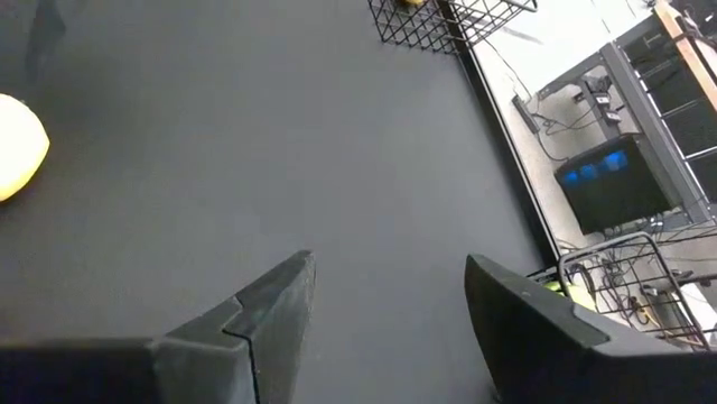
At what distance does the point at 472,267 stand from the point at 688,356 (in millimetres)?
63

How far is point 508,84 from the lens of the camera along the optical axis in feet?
8.376

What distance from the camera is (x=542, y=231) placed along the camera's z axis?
506 millimetres

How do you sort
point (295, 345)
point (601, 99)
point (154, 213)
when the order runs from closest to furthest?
point (295, 345), point (154, 213), point (601, 99)

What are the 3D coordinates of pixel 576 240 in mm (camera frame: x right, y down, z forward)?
(1340, 229, 2254)

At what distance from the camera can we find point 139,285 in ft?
0.810

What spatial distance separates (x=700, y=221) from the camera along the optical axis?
6.654ft

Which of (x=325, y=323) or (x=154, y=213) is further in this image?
(x=325, y=323)

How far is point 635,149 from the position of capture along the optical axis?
2068 mm

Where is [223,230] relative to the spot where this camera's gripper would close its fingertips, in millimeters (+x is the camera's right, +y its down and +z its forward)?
(-121, 3, 181)

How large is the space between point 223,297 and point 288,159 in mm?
138

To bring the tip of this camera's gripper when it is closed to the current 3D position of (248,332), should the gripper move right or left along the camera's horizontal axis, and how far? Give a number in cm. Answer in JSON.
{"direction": "left", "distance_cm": 2.9}

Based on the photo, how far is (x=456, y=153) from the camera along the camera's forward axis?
1.607ft

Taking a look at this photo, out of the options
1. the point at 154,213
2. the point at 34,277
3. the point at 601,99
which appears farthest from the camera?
the point at 601,99

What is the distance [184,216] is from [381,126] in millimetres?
243

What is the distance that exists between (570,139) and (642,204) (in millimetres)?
837

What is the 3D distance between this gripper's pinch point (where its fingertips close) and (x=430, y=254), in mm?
299

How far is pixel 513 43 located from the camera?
2.874 meters

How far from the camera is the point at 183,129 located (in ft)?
0.992

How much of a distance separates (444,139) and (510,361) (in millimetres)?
428

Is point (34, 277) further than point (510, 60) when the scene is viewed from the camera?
No

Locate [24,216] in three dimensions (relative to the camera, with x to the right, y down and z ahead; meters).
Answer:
(-0.213, 0.008, 0.228)

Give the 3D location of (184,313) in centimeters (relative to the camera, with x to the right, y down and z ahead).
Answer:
(-12.5, 7.7, 25.5)

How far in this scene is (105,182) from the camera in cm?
25.9

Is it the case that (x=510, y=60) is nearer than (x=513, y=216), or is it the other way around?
(x=513, y=216)

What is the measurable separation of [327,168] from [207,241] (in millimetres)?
137

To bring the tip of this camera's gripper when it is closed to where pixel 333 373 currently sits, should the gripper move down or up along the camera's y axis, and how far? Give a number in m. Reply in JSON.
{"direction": "down", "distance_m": 0.119}
